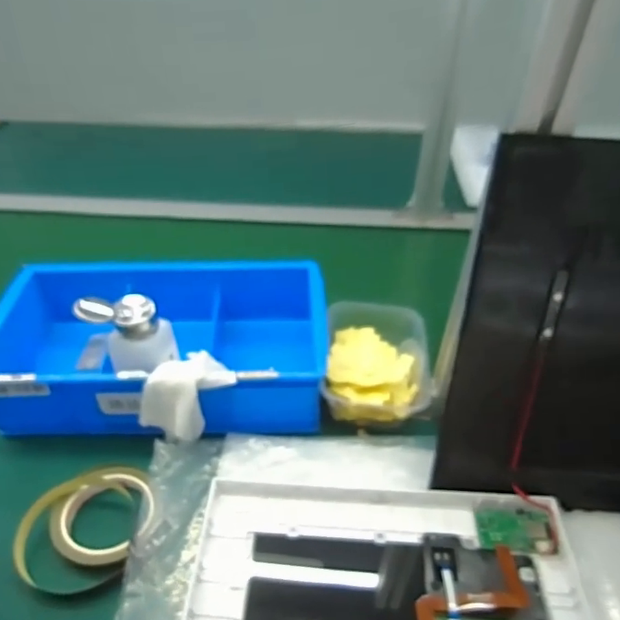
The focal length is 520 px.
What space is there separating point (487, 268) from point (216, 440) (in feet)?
0.956

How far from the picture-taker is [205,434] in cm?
50.0

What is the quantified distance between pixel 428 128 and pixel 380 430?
0.495m

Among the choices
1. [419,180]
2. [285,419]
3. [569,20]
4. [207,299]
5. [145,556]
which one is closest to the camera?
[569,20]

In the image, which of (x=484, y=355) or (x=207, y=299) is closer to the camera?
(x=484, y=355)

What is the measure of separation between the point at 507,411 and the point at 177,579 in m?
0.304

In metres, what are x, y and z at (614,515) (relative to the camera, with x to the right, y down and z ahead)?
(0.266, 0.182, 0.443)

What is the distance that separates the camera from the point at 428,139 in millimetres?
842

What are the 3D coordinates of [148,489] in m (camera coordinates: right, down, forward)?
(-0.148, 0.166, 0.446)

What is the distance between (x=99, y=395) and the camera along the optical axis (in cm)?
48.2

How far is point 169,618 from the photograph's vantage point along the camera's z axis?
1.202 feet

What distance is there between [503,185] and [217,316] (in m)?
0.347

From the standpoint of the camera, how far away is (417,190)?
0.877 metres

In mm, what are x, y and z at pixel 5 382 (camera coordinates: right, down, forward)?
(-281, 69, 460)

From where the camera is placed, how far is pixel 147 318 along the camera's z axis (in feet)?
1.562

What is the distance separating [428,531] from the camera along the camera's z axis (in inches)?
16.68

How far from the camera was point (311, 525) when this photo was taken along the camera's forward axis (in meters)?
0.429

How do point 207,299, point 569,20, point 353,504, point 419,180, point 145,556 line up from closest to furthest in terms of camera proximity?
point 569,20 < point 145,556 < point 353,504 < point 207,299 < point 419,180

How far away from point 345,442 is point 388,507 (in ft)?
0.288

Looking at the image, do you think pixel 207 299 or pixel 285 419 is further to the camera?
pixel 207 299

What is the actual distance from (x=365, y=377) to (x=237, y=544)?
0.212m

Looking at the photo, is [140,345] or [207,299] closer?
[140,345]

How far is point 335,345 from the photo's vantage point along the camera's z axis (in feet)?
1.919
